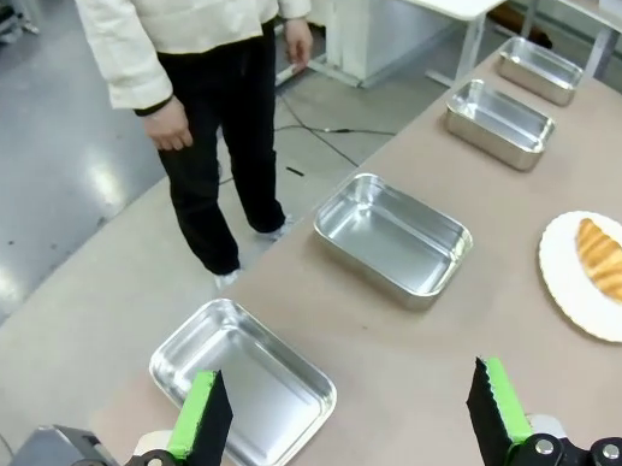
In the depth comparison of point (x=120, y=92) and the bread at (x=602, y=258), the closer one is the bread at (x=602, y=258).
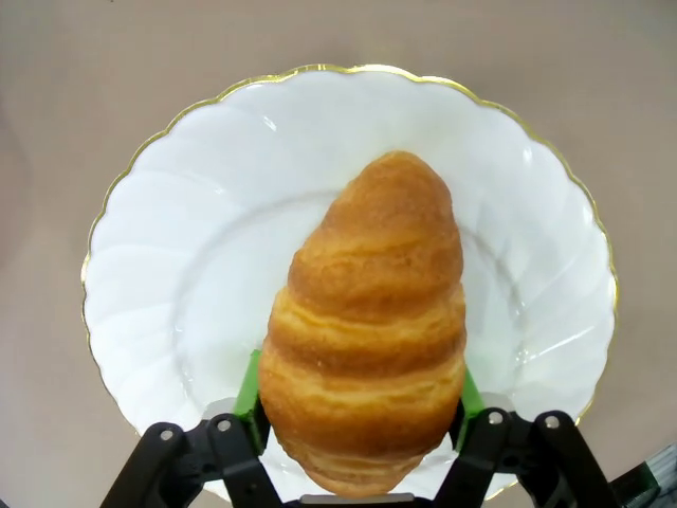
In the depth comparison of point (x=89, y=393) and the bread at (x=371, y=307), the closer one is the bread at (x=371, y=307).
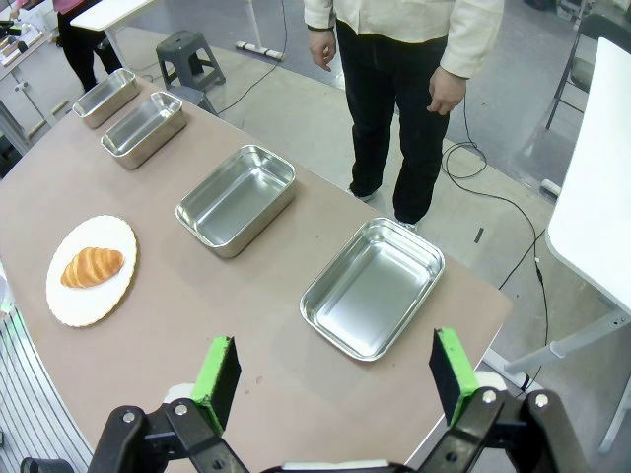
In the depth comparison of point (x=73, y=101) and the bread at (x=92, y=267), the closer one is the bread at (x=92, y=267).
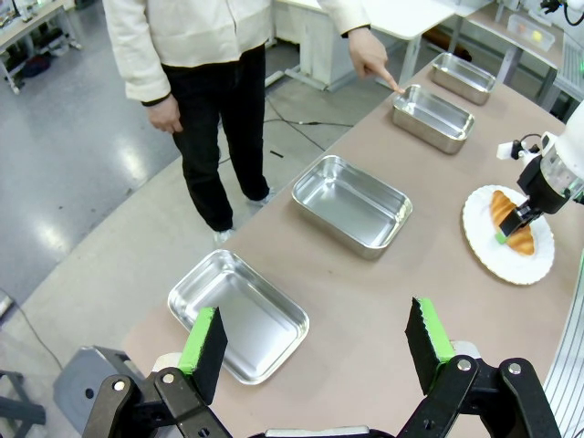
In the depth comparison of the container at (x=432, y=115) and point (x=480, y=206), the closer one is point (x=480, y=206).
